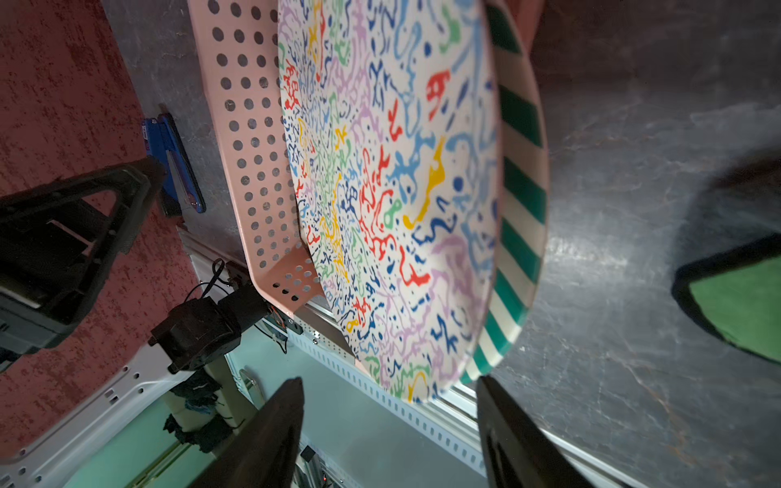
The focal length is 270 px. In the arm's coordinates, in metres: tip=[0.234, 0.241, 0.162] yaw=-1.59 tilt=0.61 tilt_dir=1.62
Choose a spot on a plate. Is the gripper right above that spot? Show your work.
Plate: pixel (391, 95)
Going straight down, the gripper lands at: (428, 336)
Error right in the picture: about -0.037 m
Error up in the picture: about 0.084 m
Picture right, in the arm's axes = (cos(yaw), sin(yaw)) = (cos(-1.59), sin(-1.59)) = (-0.019, -1.000)
Picture up, in the arm's axes = (-sin(yaw), cos(yaw)) = (1.000, -0.019)
Move = error right * picture right + error up * picture up = -0.037 * (-0.019, -1.000) + 0.084 * (1.000, -0.019) = (0.085, 0.035) m
New position = tip + move = (0.234, 0.241) + (0.085, 0.035) = (0.319, 0.276) m
Distance to move = sqrt(0.085^2 + 0.035^2) = 0.092 m
Lined up (within 0.02 m)? 0.092 >= 0.02, so no
